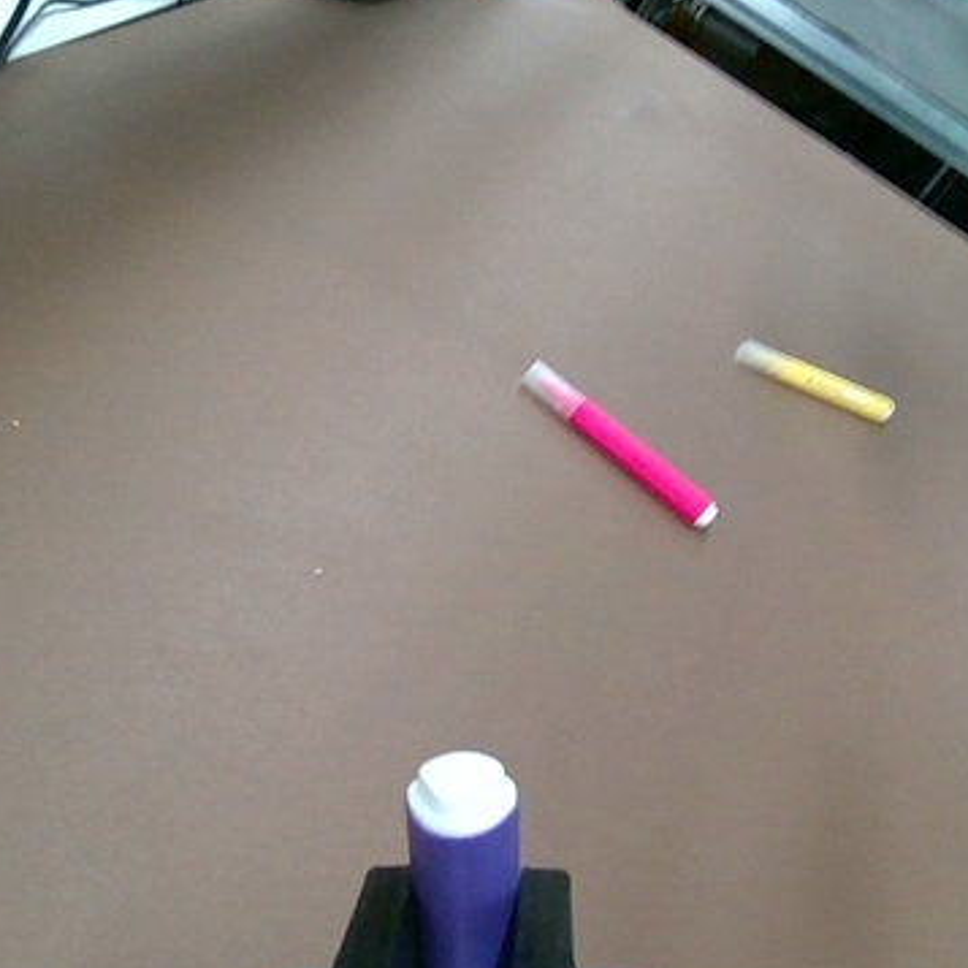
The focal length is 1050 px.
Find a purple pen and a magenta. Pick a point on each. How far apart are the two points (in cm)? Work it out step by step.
Purple pen: pixel (462, 915), depth: about 14.4 cm
Magenta: pixel (616, 443), depth: about 55.5 cm
Difference in the image plane: about 11.5 cm
Depth difference = 55.5 - 14.4 = 41.1 cm
Straight-line distance = sqrt(difference in the image plane^2 + depth difference^2) = sqrt(11.5^2 + 41.1^2) = 42.7 cm
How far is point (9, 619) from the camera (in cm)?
35.4
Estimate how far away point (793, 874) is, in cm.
44.1
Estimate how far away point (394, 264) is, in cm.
59.7
